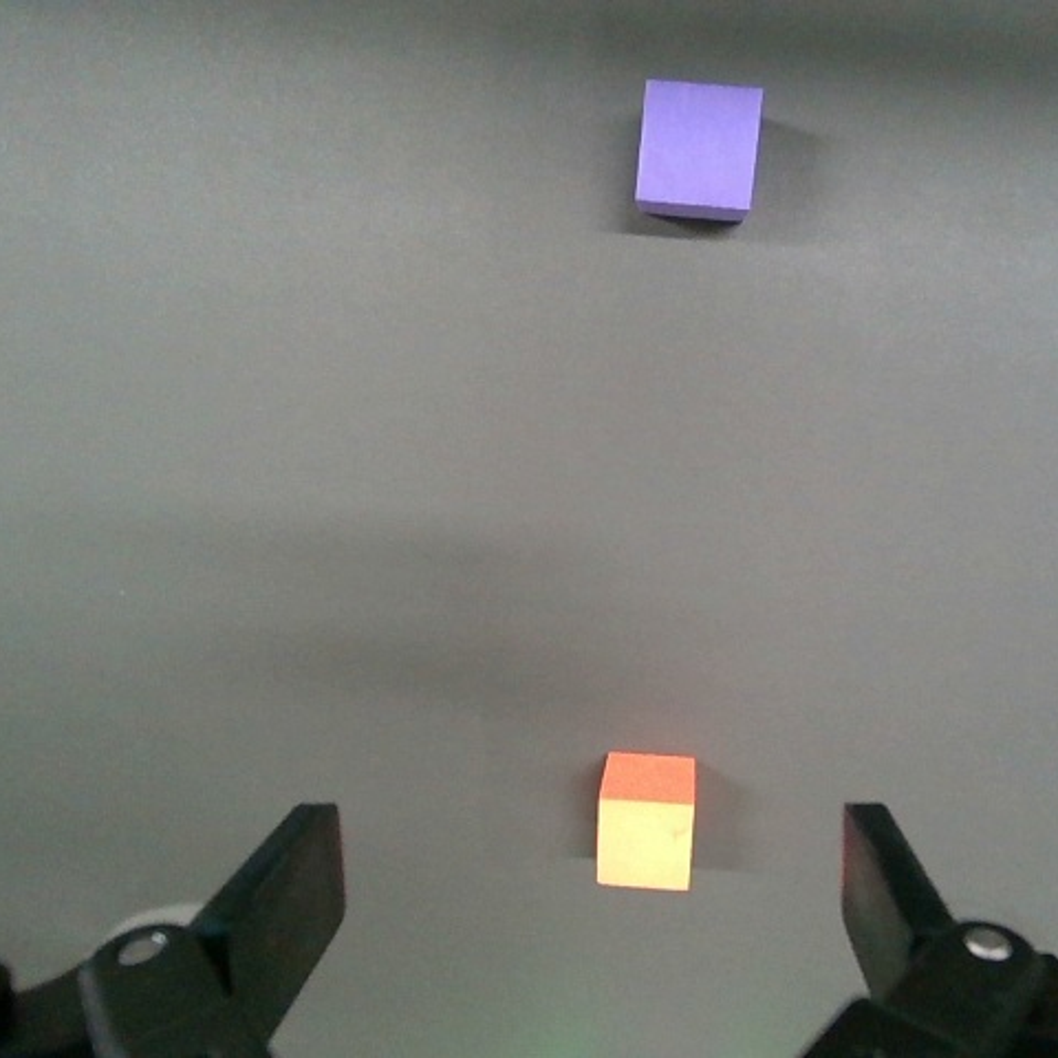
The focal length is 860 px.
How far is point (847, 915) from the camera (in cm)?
14.9
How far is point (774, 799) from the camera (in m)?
0.594
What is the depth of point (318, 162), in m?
0.516
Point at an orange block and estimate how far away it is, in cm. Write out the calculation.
Pixel: (649, 792)
Edges: (641, 888), (650, 754)
Span in the image = √((650 - 641)² + (888 - 754)²) = 134 px
Real span ≈ 8.6 cm
Distance from the camera = focal length · real span / span in the image = 860 · 8.6 / 134 = 55.2 cm
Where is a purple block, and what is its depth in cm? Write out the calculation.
Pixel: (697, 126)
Edges: (640, 145), (754, 155)
Span in the image = √((754 - 640)² + (155 - 145)²) = 114 px
Real span ≈ 6.0 cm
Distance from the camera = focal length · real span / span in the image = 860 · 6.0 / 114 = 45.3 cm
